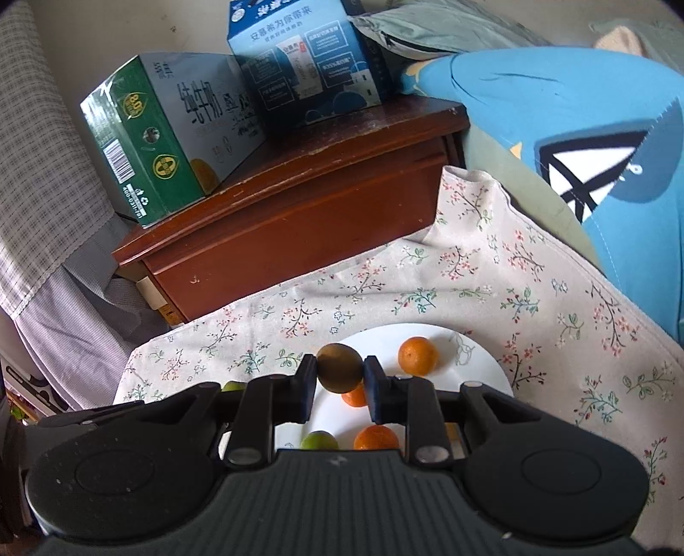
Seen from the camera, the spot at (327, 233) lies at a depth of 0.400 m.
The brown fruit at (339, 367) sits 0.132 m from the camera.
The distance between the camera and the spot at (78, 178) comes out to 0.491 m.
